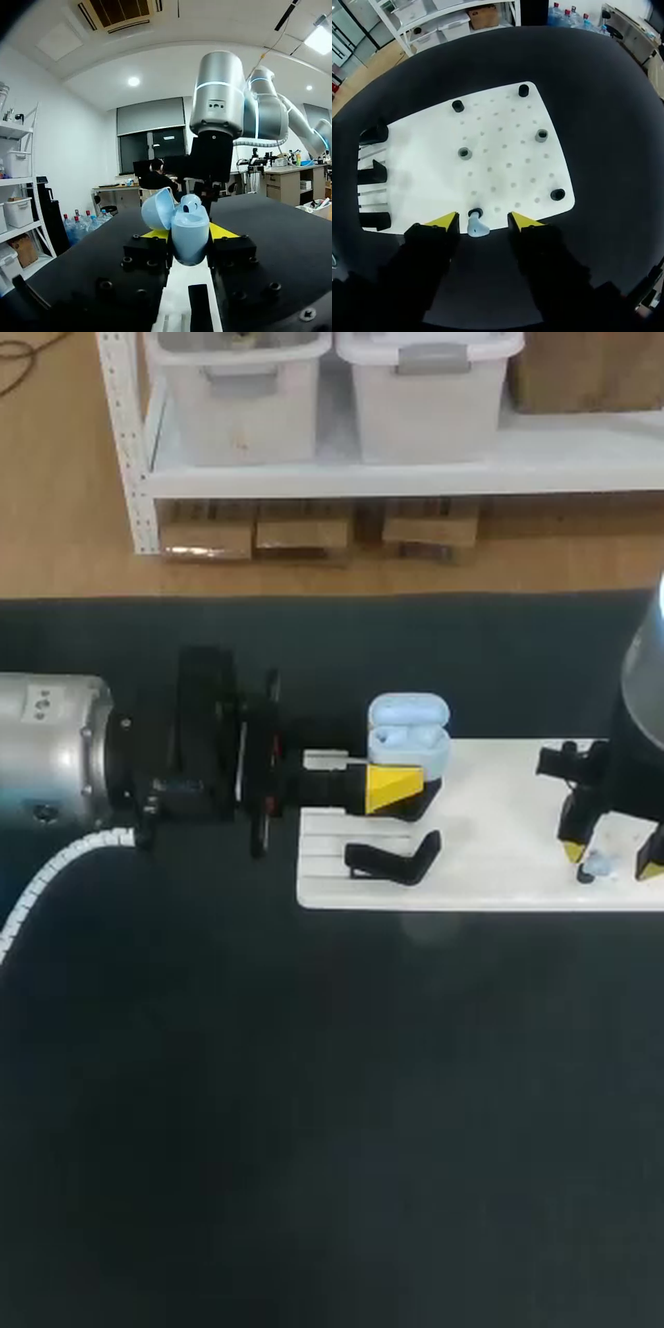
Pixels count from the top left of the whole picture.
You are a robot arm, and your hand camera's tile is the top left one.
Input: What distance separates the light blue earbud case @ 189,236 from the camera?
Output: About 83 mm.
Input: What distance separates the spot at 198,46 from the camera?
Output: About 1421 mm.
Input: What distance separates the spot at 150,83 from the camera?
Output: About 2306 mm.
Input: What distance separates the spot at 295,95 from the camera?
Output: About 2118 mm.
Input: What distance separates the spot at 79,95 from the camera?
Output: About 2171 mm.
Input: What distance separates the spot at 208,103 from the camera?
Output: About 206 mm.
